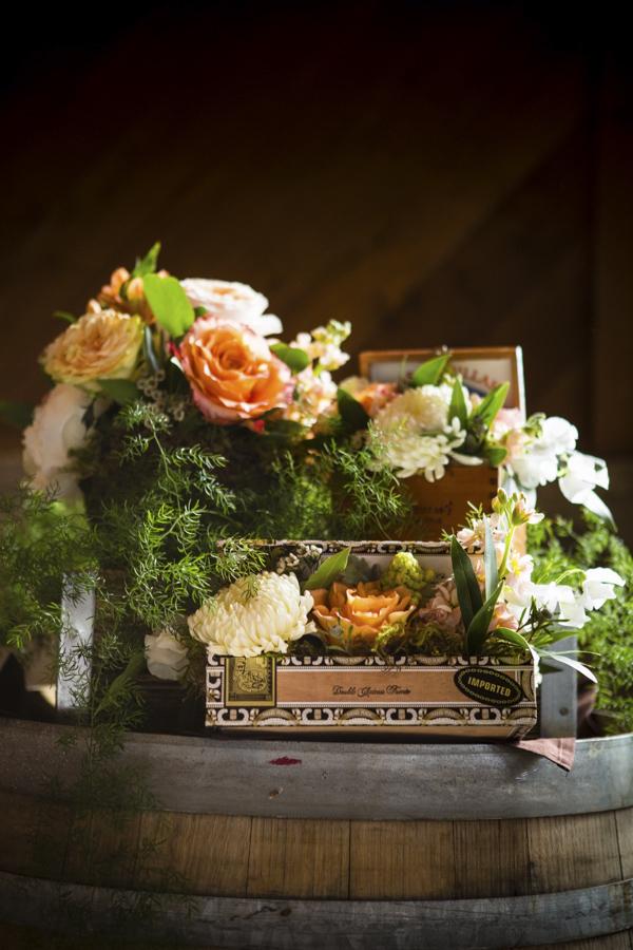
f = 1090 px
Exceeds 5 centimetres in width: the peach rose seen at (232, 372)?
Yes.
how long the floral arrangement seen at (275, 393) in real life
About 43.1 centimetres.
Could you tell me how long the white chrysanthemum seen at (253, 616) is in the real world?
About 7.7 centimetres.
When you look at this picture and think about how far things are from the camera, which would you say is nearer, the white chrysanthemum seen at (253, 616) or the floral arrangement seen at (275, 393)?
The white chrysanthemum.
